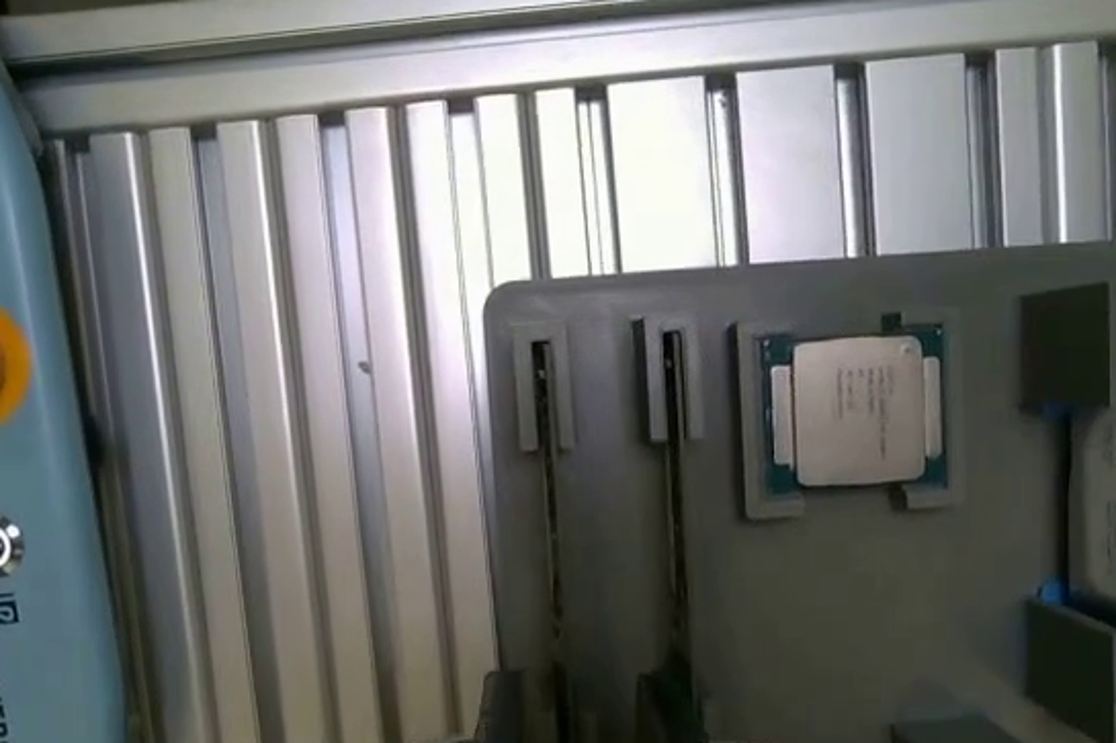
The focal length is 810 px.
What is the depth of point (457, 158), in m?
0.253
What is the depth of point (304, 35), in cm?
24.8
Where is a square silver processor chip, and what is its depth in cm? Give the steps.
Position in the image: (859, 385)
Edges: (856, 339), (861, 484)
Apparent size = √((861 - 856)² + (484 - 339)²) = 145 px
True size ≈ 4.2 cm
Distance = focal length × true size / apparent size = 810 × 4.2 / 145 = 23.5 cm
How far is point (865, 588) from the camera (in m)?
0.248
